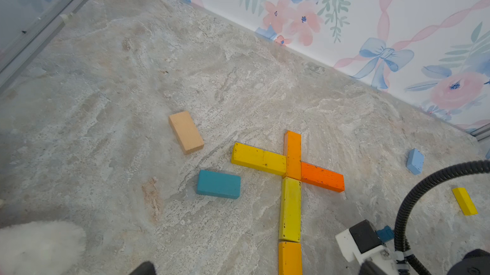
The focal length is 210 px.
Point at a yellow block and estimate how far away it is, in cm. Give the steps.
Location: (290, 209)
Edges: (289, 240), (293, 179)
Apparent size = sqrt((293 - 289)^2 + (240 - 179)^2) = 61 px
Real size: about 8.7 cm
Distance from the camera = focal length * real size / apparent size = 210 * 8.7 / 61 = 30.0 cm
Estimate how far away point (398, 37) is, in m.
0.511
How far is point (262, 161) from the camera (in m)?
0.335
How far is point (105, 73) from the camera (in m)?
0.316
